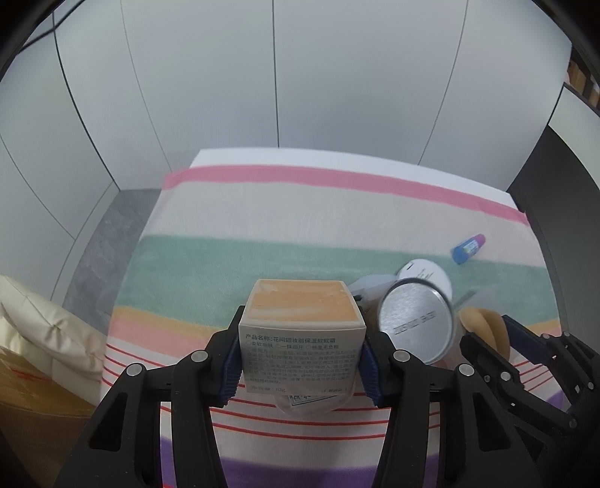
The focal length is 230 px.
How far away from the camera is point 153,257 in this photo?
0.204 m

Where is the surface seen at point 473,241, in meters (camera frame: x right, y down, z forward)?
(0.192, -0.014, 0.200)

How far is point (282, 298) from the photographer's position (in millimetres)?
109

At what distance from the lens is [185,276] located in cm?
19.3

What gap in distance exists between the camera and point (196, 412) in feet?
0.163

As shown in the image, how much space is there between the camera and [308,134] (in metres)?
0.631

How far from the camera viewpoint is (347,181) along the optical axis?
0.260 meters

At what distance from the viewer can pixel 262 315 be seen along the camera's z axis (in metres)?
0.095

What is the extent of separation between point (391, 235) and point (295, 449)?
0.210 m

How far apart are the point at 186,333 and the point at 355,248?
16.8 cm

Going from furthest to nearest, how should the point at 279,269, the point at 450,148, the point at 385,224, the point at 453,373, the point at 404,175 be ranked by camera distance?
1. the point at 450,148
2. the point at 404,175
3. the point at 385,224
4. the point at 279,269
5. the point at 453,373

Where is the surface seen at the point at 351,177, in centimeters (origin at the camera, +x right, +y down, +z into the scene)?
(6.3, -9.3, 26.4)

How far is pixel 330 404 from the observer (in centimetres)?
13.1

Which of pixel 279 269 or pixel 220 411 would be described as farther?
pixel 279 269

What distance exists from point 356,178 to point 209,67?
557 mm

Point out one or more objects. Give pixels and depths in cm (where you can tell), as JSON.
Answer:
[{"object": "dark panel", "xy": [555, 195]}, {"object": "cream cushion", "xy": [41, 330]}, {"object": "striped cloth", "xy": [300, 210], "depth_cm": 23.4}, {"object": "small peach-topped carton", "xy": [302, 330], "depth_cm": 8.9}]

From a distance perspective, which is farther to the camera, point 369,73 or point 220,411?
point 369,73

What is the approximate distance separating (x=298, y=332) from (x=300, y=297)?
24 mm
